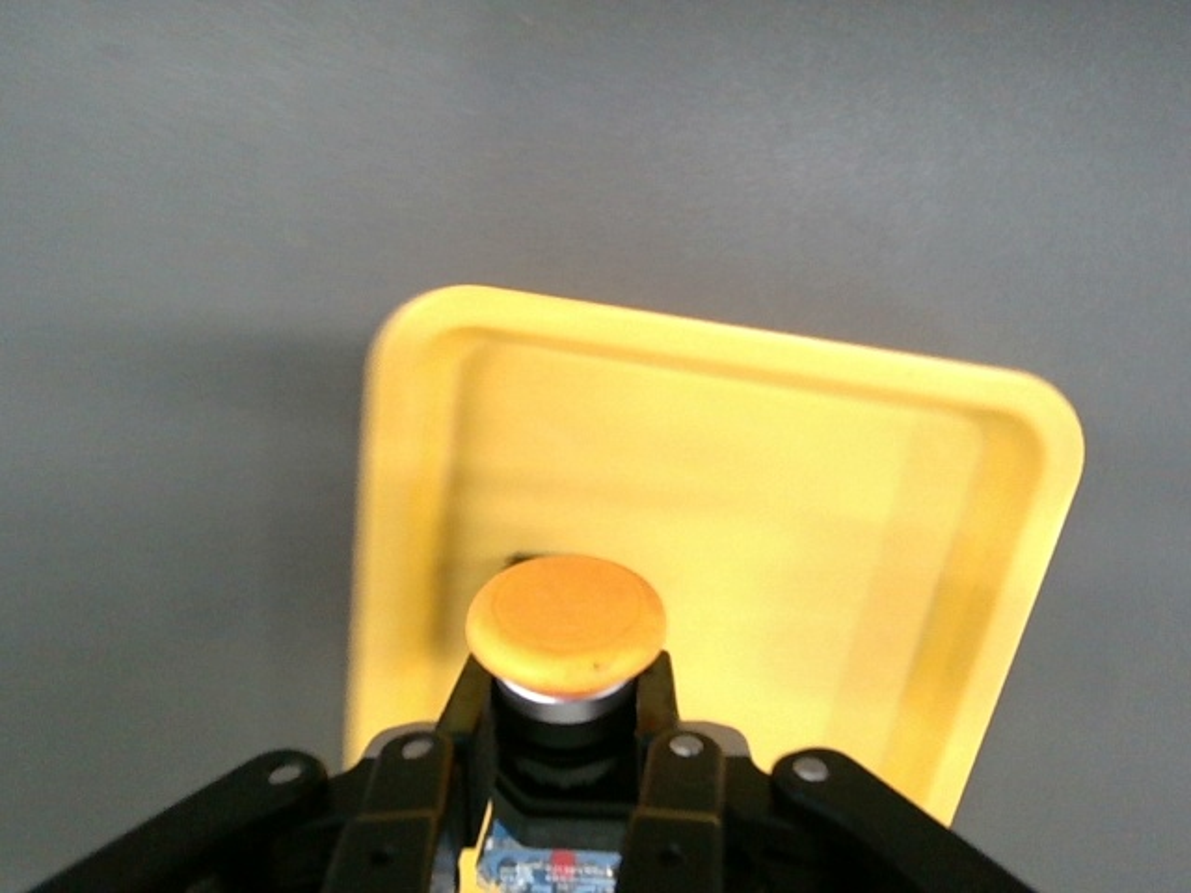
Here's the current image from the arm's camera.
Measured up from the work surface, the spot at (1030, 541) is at 1 inch.
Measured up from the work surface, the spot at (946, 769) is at 1 inch.
